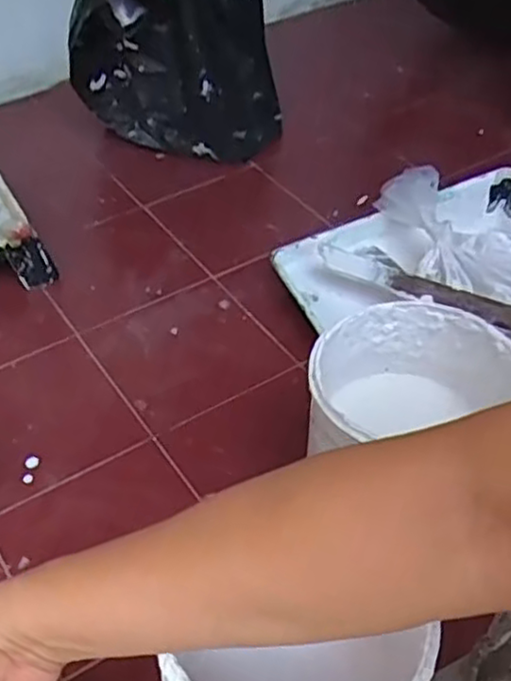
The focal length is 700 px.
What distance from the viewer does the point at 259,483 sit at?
30.8 cm

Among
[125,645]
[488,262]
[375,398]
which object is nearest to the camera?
[125,645]

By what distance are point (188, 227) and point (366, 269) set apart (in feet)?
1.22

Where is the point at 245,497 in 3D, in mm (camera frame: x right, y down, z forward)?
(-5, 71, 306)

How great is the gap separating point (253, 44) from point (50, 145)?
0.41m

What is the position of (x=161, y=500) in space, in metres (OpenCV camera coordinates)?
(-0.098, 0.170, 0.718)

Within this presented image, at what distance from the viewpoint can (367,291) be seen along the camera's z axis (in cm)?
88.7

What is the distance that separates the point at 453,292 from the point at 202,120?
0.58m

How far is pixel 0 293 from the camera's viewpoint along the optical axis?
97.4 centimetres

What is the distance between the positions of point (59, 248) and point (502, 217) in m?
0.63

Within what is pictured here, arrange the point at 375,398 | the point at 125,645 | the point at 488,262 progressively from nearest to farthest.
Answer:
the point at 125,645 < the point at 375,398 < the point at 488,262

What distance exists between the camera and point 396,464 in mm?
281

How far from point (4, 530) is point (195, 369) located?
0.965 ft

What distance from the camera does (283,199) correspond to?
1144 millimetres

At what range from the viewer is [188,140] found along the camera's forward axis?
1249mm

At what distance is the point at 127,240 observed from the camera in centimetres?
108.6

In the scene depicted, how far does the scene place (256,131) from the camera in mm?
1282

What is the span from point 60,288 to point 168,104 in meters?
0.40

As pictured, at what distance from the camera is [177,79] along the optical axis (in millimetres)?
1200

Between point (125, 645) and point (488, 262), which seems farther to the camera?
point (488, 262)

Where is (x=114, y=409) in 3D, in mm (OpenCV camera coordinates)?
(-166, 85, 824)

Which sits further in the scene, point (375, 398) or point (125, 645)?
point (375, 398)
